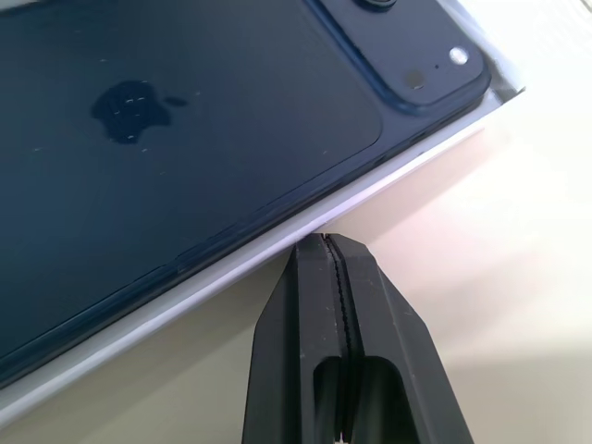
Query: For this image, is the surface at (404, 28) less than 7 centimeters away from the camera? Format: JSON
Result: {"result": false}
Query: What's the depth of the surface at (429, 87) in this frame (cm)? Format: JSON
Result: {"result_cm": 9.9}
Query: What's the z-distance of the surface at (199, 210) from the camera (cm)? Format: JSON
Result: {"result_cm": 7.8}
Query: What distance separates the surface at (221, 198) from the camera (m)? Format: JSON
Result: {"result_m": 0.080}
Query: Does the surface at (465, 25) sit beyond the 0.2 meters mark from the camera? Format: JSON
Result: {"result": false}
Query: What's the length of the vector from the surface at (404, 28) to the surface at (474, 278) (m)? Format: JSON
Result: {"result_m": 0.080}
